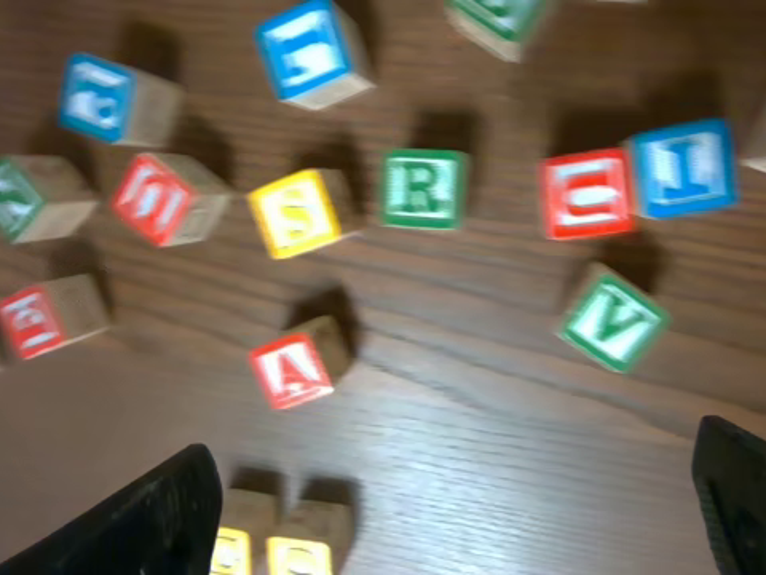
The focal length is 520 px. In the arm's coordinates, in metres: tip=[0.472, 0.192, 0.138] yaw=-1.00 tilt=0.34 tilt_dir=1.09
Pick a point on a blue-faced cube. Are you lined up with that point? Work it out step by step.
Blue-faced cube: at (118, 103)
Where the gripper would land: (495, 321)
Error right in the image ≈ -0.155 m
Error up in the image ≈ 0.094 m
Image right, in the arm's axes = (cos(yaw), sin(yaw)) = (cos(-1.00), sin(-1.00)) = (0.540, -0.841)
Image up, in the arm's axes = (-sin(yaw), cos(yaw)) = (0.841, 0.540)
Move = error right × image right + error up × image up = -0.155 × (0.540, -0.841) + 0.094 × (0.841, 0.540) = (-0.005, 0.181) m
Goal = tip + move = (0.472, 0.192) + (-0.005, 0.181) = (0.467, 0.373) m
Distance to move = √((-0.005)² + 0.181²) = 0.181 m
Lined up (within 0.02 m)? 0.181 ≥ 0.02, so no
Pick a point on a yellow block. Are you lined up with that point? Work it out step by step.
Yellow block: at (292, 206)
Where the gripper would land: (495, 321)
Error right in the image ≈ -0.080 m
Error up in the image ≈ 0.050 m
Image right, in the arm's axes = (cos(yaw), sin(yaw)) = (cos(-1.00), sin(-1.00)) = (0.540, -0.841)
Image up, in the arm's axes = (-sin(yaw), cos(yaw)) = (0.841, 0.540)
Move = error right × image right + error up × image up = -0.080 × (0.540, -0.841) + 0.050 × (0.841, 0.540) = (-0.001, 0.094) m
Goal = tip + move = (0.472, 0.192) + (-0.001, 0.094) = (0.471, 0.286) m
Distance to move = √((-0.001)² + 0.094²) = 0.094 m
Lined up (within 0.02 m)? 0.094 ≥ 0.02, so no
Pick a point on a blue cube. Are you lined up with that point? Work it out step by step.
Blue cube: at (683, 154)
Where the gripper would land: (495, 321)
Error right in the image ≈ 0.067 m
Error up in the image ≈ 0.069 m
Image right, in the arm's axes = (cos(yaw), sin(yaw)) = (cos(-1.00), sin(-1.00)) = (0.540, -0.841)
Image up, in the arm's axes = (-sin(yaw), cos(yaw)) = (0.841, 0.540)
Move = error right × image right + error up × image up = 0.067 × (0.540, -0.841) + 0.069 × (0.841, 0.540) = (0.094, -0.019) m
Goal = tip + move = (0.472, 0.192) + (0.094, -0.019) = (0.566, 0.173) m
Distance to move = √(0.094² + (-0.019)²) = 0.096 m
Lined up (within 0.02 m)? 0.096 ≥ 0.02, so no
